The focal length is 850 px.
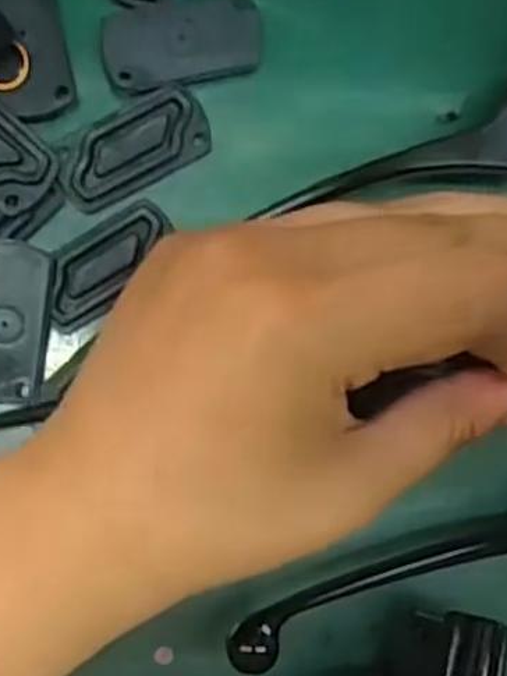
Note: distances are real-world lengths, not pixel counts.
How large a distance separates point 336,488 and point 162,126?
0.13m

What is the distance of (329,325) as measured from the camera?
0.542 ft

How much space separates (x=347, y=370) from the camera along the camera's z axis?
0.550 ft

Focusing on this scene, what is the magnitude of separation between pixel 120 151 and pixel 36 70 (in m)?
0.03

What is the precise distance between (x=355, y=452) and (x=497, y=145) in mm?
118

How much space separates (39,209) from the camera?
0.852 feet

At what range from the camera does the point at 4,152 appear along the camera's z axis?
0.25 metres

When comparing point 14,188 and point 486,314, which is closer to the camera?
point 486,314

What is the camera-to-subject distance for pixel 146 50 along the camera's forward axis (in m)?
0.27

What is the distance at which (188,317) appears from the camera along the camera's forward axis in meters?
0.18

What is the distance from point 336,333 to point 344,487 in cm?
4.1

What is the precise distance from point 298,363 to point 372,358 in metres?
0.01

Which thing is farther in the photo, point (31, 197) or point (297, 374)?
point (31, 197)

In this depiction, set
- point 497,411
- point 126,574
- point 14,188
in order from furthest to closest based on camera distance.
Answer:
point 14,188 > point 497,411 > point 126,574

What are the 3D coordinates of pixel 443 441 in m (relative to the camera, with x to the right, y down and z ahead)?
(0.044, 0.024, 0.200)

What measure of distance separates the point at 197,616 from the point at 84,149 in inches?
6.00

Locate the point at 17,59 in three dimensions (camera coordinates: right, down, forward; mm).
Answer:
(-70, -82, 256)

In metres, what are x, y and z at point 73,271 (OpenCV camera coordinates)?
(-0.055, -0.020, 0.260)

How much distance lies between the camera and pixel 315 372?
16.6 cm

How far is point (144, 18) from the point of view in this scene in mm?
265

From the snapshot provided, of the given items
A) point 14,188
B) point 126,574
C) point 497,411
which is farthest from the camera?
point 14,188

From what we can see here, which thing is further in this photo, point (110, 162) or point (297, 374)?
point (110, 162)

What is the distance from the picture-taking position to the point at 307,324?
0.16 m
